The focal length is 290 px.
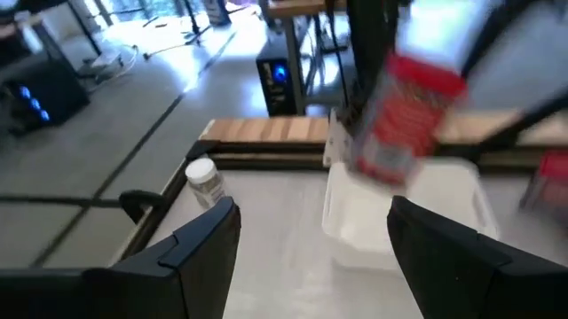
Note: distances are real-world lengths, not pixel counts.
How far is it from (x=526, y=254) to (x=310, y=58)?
250.8 cm

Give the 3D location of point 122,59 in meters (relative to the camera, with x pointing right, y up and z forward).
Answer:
(-2.249, 1.400, 3.895)

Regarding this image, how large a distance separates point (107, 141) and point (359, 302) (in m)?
2.675

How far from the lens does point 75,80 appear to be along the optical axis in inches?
119.27

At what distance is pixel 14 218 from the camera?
6.167 feet

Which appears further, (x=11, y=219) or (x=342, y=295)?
(x=11, y=219)

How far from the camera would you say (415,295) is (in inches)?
3.43

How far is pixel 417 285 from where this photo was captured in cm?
8.6

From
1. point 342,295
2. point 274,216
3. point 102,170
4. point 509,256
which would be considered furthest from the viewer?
point 102,170

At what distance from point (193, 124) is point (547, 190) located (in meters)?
2.350

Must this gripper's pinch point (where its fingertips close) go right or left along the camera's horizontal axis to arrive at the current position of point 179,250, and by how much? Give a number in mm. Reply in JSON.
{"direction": "left", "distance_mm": 34}

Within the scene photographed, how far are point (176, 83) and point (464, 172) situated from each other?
321.0 cm

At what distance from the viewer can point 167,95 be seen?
2947 millimetres

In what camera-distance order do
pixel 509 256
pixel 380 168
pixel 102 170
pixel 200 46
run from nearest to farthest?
pixel 509 256, pixel 380 168, pixel 102 170, pixel 200 46

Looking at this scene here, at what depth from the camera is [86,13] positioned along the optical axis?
12.207 ft

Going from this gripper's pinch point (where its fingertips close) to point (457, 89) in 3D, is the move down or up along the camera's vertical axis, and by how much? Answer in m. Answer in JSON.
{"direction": "up", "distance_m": 0.059}

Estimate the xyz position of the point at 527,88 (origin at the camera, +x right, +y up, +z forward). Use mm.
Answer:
(1736, 533, 2047)

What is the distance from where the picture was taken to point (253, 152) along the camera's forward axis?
1.999 ft

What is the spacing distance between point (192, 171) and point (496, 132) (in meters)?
0.514

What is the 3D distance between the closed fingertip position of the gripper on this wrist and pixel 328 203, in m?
0.291

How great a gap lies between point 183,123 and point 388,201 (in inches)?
89.84

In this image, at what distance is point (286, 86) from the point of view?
2.006 meters

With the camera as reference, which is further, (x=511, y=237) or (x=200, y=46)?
(x=200, y=46)

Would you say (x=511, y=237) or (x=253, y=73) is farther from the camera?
(x=253, y=73)

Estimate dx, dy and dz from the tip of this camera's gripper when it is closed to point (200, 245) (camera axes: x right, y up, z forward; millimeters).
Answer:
(-31, -1, -41)

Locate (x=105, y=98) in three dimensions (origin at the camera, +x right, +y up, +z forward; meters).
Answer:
(-2.004, 0.700, 3.149)

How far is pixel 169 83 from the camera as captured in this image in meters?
3.150
